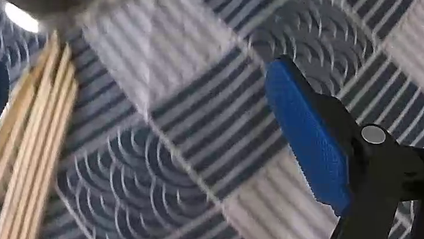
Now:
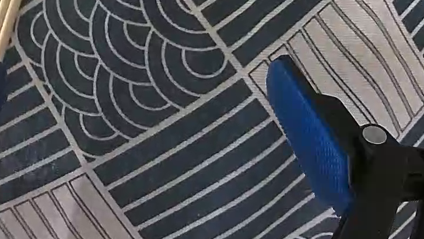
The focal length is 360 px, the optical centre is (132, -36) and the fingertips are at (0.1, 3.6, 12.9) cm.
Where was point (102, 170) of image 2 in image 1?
out of view
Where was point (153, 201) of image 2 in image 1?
out of view
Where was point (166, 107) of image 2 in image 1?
[167, 230]
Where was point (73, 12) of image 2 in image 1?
[97, 168]
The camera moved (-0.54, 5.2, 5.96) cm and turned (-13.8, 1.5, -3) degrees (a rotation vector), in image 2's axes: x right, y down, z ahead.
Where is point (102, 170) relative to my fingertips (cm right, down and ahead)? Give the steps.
In image 1: out of view, so can't triangulate
Depth ≈ 12.9 cm
Right of the camera ≈ -1.2 cm
Down from the camera ≈ 8.4 cm
Offset = (right, down, depth) - fingertips = (-1.2, 8.4, 12.9) - (0.1, 3.6, 12.9) = (-1.3, 4.8, 0.0) cm
Between the fingers? no
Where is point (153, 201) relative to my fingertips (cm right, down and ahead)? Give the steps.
In image 1: out of view, so can't triangulate
Depth ≈ 12.1 cm
Right of the camera ≈ 0.8 cm
Down from the camera ≈ 9.5 cm
Offset = (right, down, depth) - fingertips = (0.8, 9.5, 12.1) - (0.1, 3.6, 12.9) = (0.7, 5.9, -0.8) cm
Between the fingers? no
